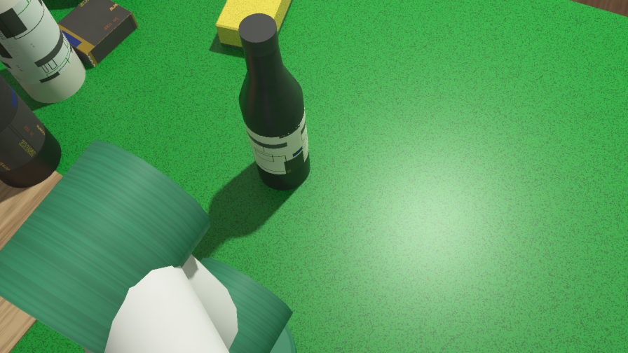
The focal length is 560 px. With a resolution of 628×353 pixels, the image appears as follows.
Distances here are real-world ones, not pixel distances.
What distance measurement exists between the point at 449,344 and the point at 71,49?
551 mm

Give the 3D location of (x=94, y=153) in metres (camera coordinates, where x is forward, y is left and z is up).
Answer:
(0.310, 0.121, 0.013)

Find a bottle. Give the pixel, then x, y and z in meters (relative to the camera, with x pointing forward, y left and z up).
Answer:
[272, 107], at (0.497, 0.036, 0.061)

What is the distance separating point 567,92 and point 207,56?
0.45 metres

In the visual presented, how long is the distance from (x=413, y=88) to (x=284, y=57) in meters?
0.17

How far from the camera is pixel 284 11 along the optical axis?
0.74 metres

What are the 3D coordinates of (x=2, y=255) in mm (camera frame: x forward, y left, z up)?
(288, 159, -40)

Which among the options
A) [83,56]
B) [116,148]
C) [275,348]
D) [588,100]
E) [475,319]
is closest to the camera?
[116,148]

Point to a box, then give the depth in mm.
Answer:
(97, 29), 719 mm

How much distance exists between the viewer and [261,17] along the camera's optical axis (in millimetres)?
445

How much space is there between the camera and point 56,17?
76.8cm

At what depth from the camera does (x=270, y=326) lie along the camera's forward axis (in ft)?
1.39

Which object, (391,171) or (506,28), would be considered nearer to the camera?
(391,171)

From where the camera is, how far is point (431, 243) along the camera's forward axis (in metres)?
0.60

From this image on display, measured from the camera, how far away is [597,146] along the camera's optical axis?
0.64 meters

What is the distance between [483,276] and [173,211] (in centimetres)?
37.8

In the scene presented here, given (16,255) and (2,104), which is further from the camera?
(2,104)

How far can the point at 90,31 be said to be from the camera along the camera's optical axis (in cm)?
71.8

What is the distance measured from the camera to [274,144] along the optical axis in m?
0.54
